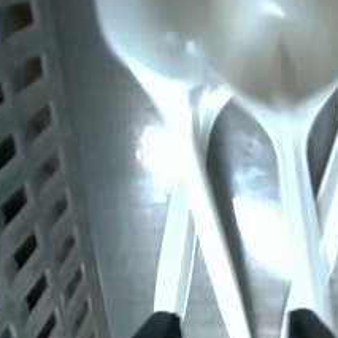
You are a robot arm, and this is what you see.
| distance from camera to pixel (x=70, y=165) | 15.3 cm |
| farther from lens, pixel (x=151, y=289) or pixel (x=289, y=170) | Pixel (x=151, y=289) |
| pixel (x=129, y=281) distance from viewpoint | 17.6 cm |
| distance camera to pixel (x=215, y=326) | 17.6 cm |
| pixel (x=107, y=46) camera distance | 14.2 cm |
| depth at pixel (x=249, y=46) | 10.5 cm |
